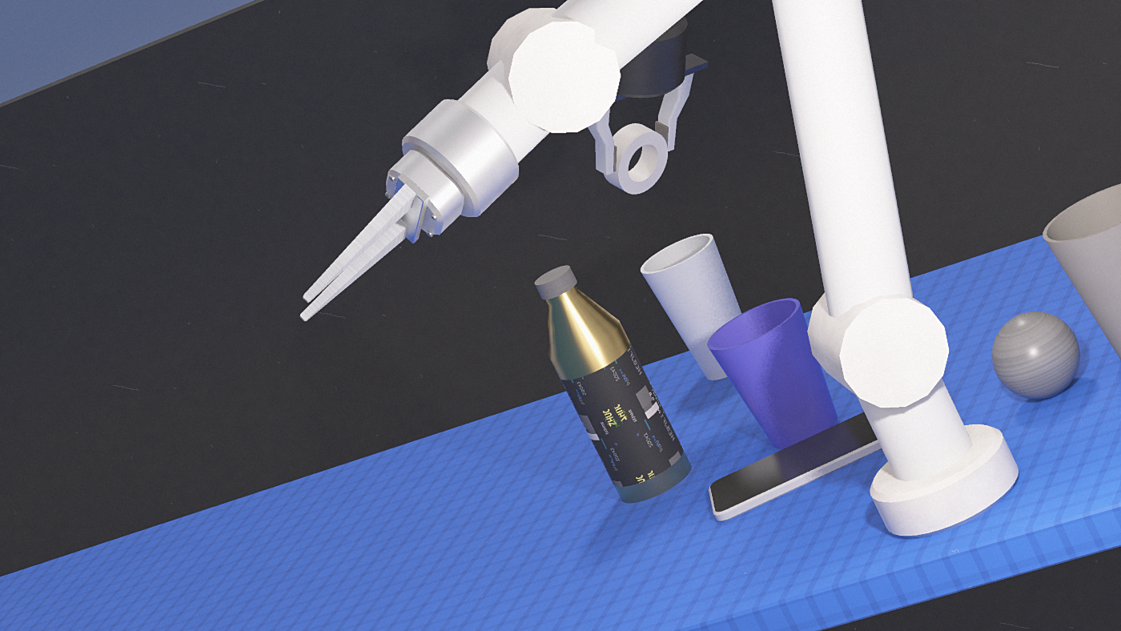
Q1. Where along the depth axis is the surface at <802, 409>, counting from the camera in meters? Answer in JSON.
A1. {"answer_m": 2.7}

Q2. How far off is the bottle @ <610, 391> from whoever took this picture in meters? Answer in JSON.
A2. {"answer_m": 2.7}

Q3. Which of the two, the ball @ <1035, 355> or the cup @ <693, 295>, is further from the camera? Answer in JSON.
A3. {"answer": "cup"}

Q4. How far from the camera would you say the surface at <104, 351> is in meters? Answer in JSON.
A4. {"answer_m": 3.7}

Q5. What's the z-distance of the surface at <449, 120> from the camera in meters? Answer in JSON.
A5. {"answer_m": 2.4}

